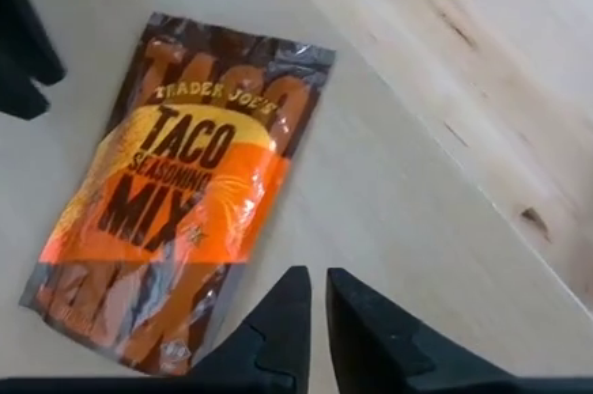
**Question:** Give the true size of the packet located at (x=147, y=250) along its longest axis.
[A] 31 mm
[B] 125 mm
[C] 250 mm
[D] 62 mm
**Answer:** [B] 125 mm

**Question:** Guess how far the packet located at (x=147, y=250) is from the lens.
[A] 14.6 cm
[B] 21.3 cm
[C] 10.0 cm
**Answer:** [A] 14.6 cm

